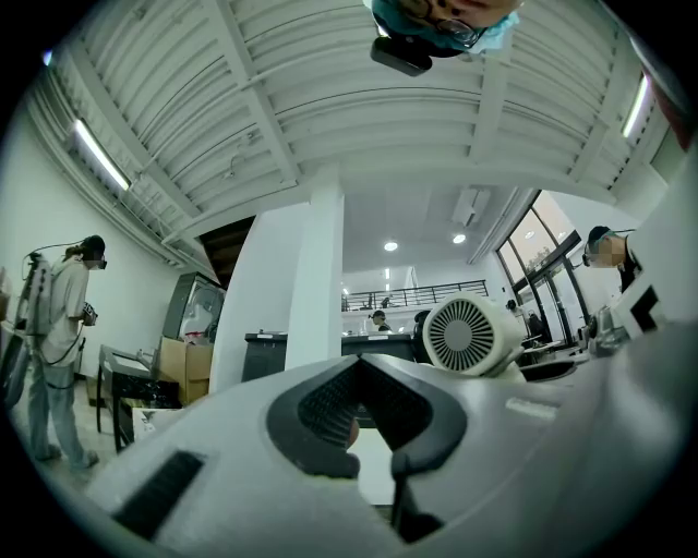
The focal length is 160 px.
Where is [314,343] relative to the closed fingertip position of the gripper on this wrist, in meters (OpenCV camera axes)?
(-0.191, 0.259, 0.609)

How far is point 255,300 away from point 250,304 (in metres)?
0.064

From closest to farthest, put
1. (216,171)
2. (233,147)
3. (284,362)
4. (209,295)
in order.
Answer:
(284,362) < (233,147) < (216,171) < (209,295)

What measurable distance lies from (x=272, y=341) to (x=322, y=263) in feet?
2.295

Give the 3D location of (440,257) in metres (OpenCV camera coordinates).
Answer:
(4.099, -0.894, 7.371)

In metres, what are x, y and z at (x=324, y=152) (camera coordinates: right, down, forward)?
(-0.302, -1.257, 1.421)

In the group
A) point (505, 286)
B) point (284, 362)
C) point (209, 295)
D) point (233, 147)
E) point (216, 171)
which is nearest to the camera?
point (284, 362)

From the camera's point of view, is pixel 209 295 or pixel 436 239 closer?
pixel 209 295

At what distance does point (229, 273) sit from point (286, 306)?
1855 mm

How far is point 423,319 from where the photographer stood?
1.239 meters

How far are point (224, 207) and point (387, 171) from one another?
1.932 meters

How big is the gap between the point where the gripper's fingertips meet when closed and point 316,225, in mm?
1094

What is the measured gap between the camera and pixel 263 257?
1457 mm

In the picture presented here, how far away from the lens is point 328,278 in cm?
87.3

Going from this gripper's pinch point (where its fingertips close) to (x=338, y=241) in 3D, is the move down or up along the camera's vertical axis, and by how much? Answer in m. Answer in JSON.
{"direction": "up", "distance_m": 0.305}

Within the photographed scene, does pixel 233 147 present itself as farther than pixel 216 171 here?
No

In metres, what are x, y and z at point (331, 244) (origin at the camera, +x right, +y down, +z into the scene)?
(-0.142, -0.193, 0.985)

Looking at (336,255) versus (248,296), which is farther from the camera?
(248,296)

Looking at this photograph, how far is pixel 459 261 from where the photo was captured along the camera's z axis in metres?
7.364

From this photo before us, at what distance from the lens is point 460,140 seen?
1.223 meters

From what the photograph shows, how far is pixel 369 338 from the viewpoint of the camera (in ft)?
3.446

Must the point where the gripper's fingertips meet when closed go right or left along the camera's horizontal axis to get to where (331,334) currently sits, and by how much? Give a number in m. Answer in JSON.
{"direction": "left", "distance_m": 0.121}

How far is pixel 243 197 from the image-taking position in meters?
1.594

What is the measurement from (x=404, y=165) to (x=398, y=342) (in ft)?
5.085

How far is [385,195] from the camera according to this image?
17.508ft

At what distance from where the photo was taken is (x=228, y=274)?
237.4 cm

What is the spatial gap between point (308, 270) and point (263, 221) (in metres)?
1.222
